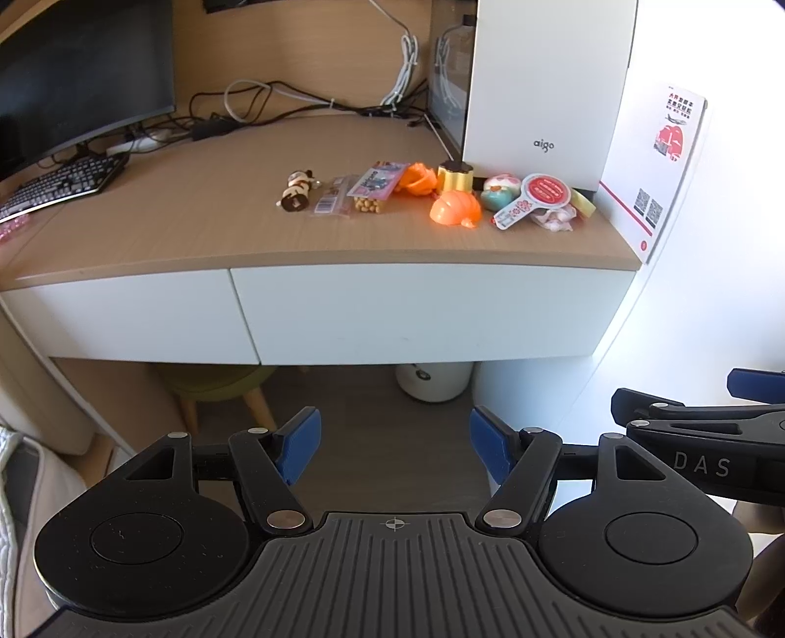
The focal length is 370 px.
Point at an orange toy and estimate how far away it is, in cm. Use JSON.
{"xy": [456, 207], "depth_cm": 37.6}
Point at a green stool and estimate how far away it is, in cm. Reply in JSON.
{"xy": [192, 382], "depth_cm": 82.6}
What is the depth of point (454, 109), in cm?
45.1
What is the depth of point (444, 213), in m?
0.38
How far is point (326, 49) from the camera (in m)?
0.62
